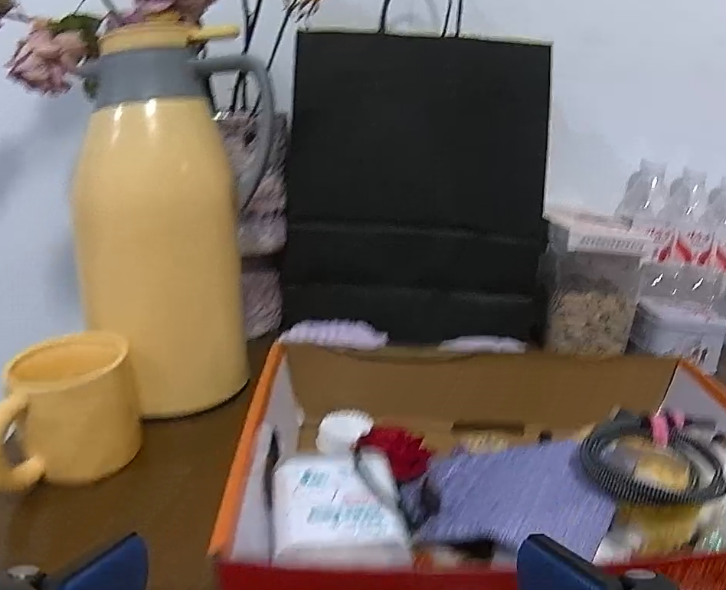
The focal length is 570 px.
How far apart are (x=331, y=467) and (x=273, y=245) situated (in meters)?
0.328

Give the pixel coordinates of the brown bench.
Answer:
(89, 541)

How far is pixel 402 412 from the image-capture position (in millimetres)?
425

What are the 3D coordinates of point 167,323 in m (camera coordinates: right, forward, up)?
(-0.148, 0.414, -0.019)

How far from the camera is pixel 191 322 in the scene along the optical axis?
42.6 centimetres

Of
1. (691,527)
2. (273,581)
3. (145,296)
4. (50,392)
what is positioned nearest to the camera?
(273,581)

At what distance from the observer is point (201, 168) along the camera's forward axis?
1.352 feet

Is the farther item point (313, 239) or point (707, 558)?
point (313, 239)

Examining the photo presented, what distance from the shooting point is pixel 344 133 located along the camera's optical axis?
1.781 feet

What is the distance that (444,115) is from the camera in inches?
20.96

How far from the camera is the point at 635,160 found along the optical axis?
2.098 ft

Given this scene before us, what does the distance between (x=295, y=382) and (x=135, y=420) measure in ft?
0.401

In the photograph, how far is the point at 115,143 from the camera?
1.263ft

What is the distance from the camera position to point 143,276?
40.1cm

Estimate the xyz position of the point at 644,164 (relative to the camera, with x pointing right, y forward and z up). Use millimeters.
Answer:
(333, 612, 169)

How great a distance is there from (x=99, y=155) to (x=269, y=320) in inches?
10.77

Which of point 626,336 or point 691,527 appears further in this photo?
point 626,336

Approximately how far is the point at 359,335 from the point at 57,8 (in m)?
0.578
